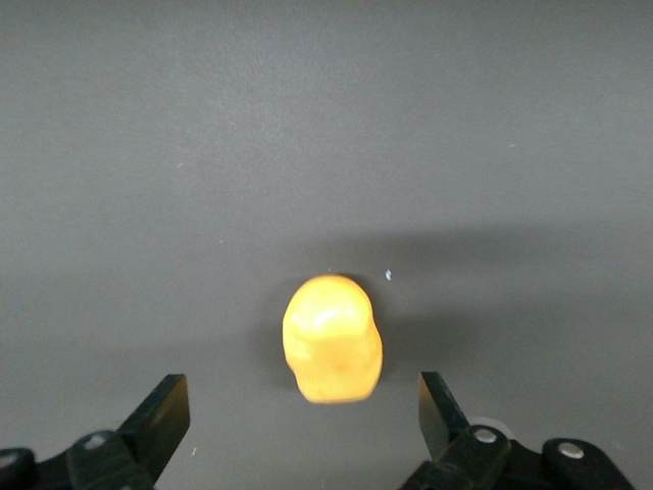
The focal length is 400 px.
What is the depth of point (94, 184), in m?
0.271
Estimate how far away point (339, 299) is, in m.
0.220
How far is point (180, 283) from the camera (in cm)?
27.9
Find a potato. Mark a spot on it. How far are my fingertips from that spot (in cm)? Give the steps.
Where the fingertips would meet: pixel (304, 398), depth ≈ 16.4 cm
Potato: pixel (331, 339), depth ≈ 21.8 cm
Forward = object depth − fingertip depth = 21.8 − 16.4 = 5.4 cm
Right of the fingertips ≈ 1.1 cm
Down from the fingertips ≈ -1.3 cm
Total distance = √(forward² + right² + down²) = √(5.4² + 1.1² + (-1.3)²) = 5.7 cm
